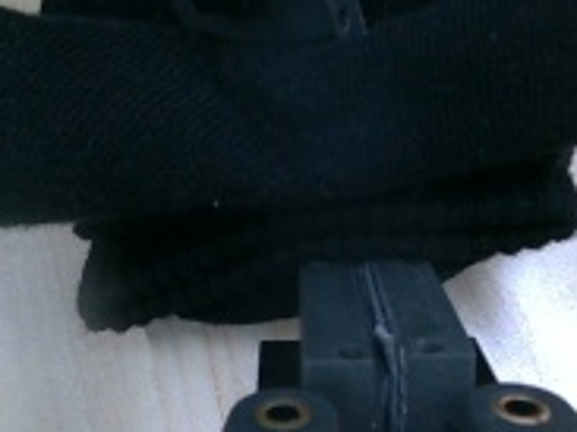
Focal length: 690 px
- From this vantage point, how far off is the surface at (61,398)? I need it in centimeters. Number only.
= 11
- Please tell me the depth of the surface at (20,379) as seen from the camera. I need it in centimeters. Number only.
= 11
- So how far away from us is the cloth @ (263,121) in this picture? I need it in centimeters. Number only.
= 8
